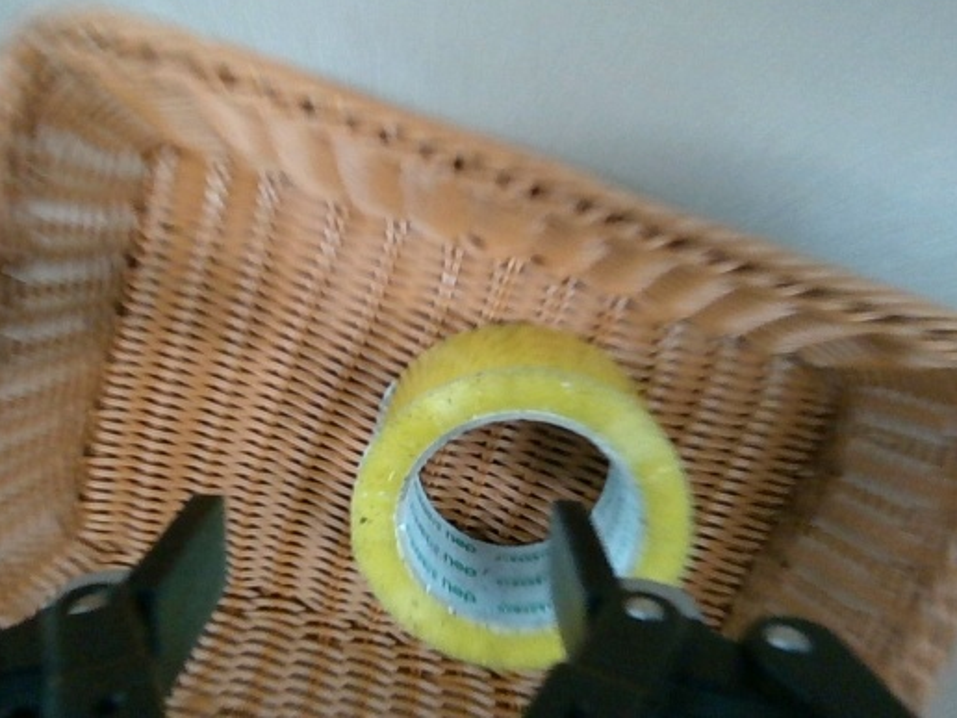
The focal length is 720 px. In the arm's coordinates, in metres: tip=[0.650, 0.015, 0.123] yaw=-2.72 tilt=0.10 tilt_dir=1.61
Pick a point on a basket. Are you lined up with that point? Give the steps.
Basket: pixel (210, 243)
Spot straight below the gripper: (407, 440)
Gap right in the picture ≈ -0.075 m
Gap up in the picture ≈ 0.058 m
Picture right, in the arm's axes = (cos(yaw), sin(yaw)) = (cos(-2.72), sin(-2.72)) = (-0.912, -0.409)
Picture up, in the arm's axes = (-sin(yaw), cos(yaw)) = (0.409, -0.912)
Move = gap right · picture right + gap up · picture up = -0.075 · (-0.912, -0.409) + 0.058 · (0.409, -0.912) = (0.092, -0.022) m
Goal = tip + move = (0.650, 0.015) + (0.092, -0.022) = (0.742, -0.007) m
Distance to move = √(0.092² + (-0.022)²) = 0.095 m
Lined up (within 0.02 m)? 0.095 ≥ 0.02, so no
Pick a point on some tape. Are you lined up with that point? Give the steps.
Tape: pixel (473, 596)
Spot straight below the gripper: (407, 440)
Gap right in the picture ≈ 0.021 m
Gap up in the picture ≈ -0.066 m
Picture right, in the arm's axes = (cos(yaw), sin(yaw)) = (cos(-2.72), sin(-2.72)) = (-0.912, -0.409)
Picture up, in the arm's axes = (-sin(yaw), cos(yaw)) = (0.409, -0.912)
Move = gap right · picture right + gap up · picture up = 0.021 · (-0.912, -0.409) + (-0.066) · (0.409, -0.912) = (-0.046, 0.052) m
Goal = tip + move = (0.650, 0.015) + (-0.046, 0.052) = (0.604, 0.067) m
Distance to move = √((-0.046)² + 0.052²) = 0.069 m
Lined up (within 0.02 m)? 0.069 ≥ 0.02, so no
